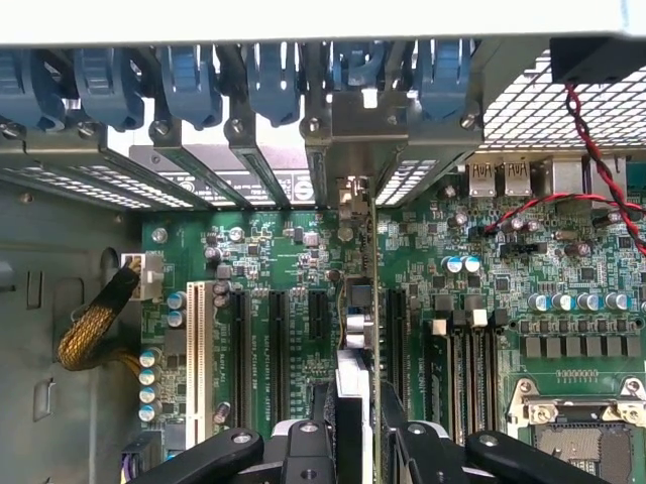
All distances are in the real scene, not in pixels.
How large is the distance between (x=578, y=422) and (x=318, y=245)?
16.4cm

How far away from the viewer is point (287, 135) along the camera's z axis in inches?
4.23

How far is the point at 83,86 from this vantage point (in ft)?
0.301

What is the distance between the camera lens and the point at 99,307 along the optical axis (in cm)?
14.9

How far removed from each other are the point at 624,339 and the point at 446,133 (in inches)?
6.99

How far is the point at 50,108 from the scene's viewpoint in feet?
0.323

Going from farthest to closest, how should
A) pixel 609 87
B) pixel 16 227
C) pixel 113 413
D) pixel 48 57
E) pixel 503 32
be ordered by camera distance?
pixel 113 413, pixel 16 227, pixel 609 87, pixel 48 57, pixel 503 32

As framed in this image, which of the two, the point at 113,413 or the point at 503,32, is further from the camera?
the point at 113,413

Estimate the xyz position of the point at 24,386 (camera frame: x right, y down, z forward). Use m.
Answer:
(-0.108, 0.051, 0.142)

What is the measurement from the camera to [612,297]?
0.674 ft

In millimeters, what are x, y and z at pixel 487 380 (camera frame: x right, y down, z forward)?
(86, 70, 206)

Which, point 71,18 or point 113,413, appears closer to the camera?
point 71,18

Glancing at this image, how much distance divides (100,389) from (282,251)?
0.361ft

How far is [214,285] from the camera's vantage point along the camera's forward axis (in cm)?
20.6

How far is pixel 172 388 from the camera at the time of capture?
0.687 ft

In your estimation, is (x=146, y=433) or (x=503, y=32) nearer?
(x=503, y=32)

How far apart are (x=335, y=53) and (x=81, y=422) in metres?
0.183

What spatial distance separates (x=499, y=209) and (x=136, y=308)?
0.664 feet

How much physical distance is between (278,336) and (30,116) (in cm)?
14.6

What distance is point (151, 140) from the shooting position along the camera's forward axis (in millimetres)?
107

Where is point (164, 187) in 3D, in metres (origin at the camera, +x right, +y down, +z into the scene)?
(-0.063, -0.024, 0.158)

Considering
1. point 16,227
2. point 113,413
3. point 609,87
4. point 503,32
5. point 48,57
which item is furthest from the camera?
point 113,413

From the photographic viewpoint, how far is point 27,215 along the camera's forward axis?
0.144 m
